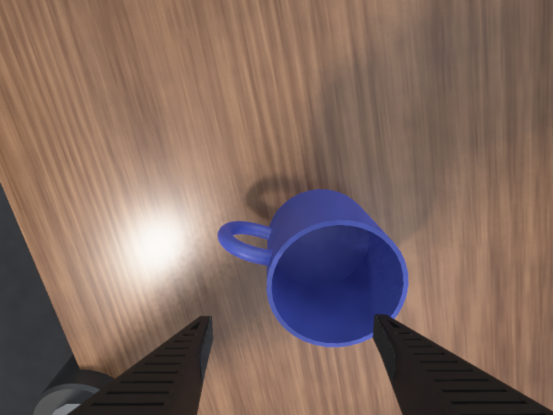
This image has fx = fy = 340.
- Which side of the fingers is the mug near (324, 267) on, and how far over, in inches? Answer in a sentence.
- The lateral shift required before the jaws line up with the mug near (324, 267) is 1.4 inches right.
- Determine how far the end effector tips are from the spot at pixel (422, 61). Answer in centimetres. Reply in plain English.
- Straight-line range from the fingertips to the spot at pixel (422, 61): 20.5 centimetres.
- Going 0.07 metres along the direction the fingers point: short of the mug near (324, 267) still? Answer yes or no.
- Yes
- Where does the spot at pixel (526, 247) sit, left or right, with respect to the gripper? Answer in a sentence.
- The spot at pixel (526, 247) is positioned to the gripper's right.
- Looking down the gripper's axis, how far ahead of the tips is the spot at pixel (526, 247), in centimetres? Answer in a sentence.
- The approach depth from the fingertips to the spot at pixel (526, 247) is about 12.2 centimetres.
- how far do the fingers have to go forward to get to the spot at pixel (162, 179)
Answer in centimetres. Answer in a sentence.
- Along where the gripper points, the separation between its tips and the spot at pixel (162, 179) is 12.2 centimetres.
